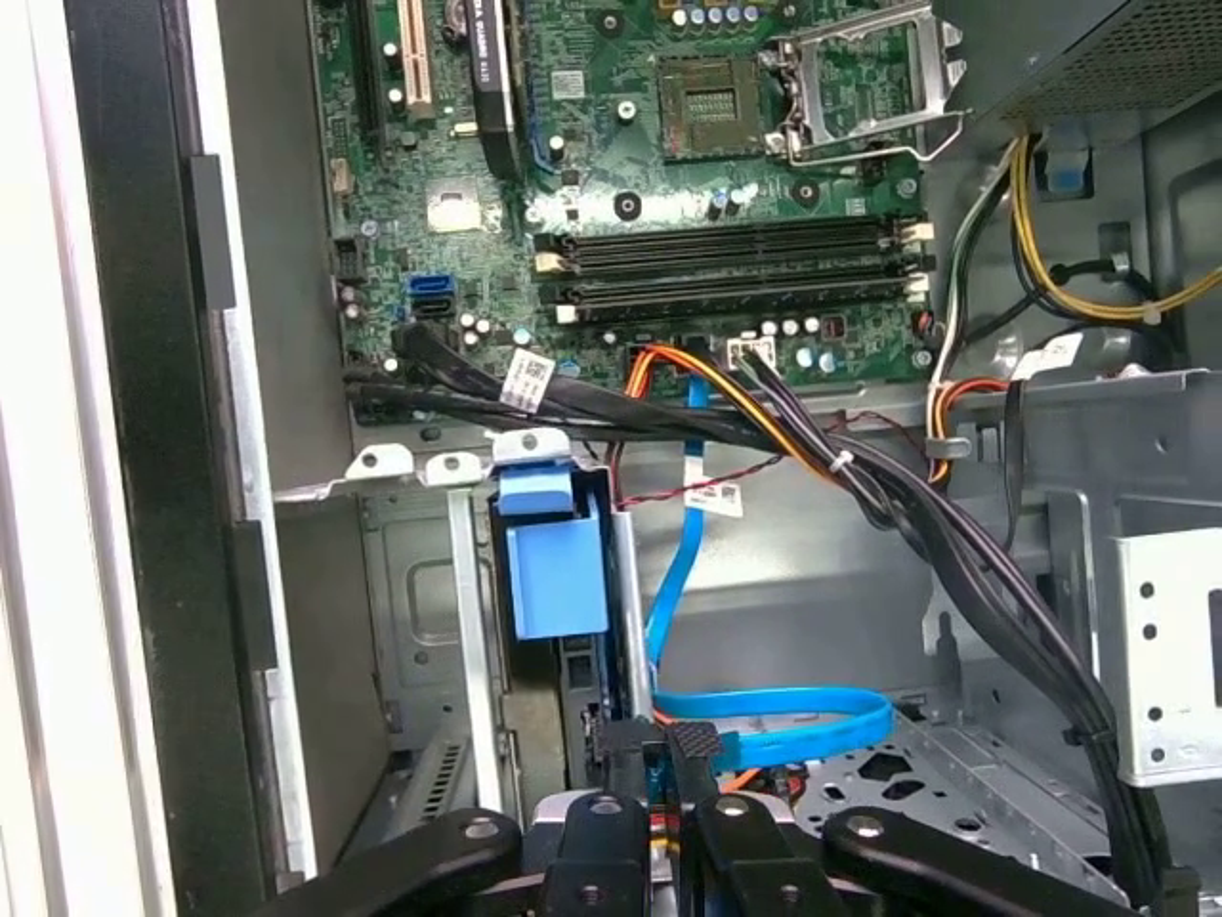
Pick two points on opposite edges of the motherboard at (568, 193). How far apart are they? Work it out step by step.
Actual size ≈ 24.4 cm
Opposite edges: (329, 193), (921, 193)
Apparent size = 921 - 329 = 592 px
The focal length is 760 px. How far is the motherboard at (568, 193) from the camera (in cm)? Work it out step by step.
Depth = focal length * actual size / apparent size = 760 * 24.4 / 592 = 31.3 cm
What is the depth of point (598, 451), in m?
0.274
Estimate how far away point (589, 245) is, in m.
0.304
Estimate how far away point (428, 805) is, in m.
0.256
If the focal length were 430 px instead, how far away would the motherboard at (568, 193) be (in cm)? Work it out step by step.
Depth = focal length * actual size / apparent size = 430 * 24.4 / 592 = 17.7 cm
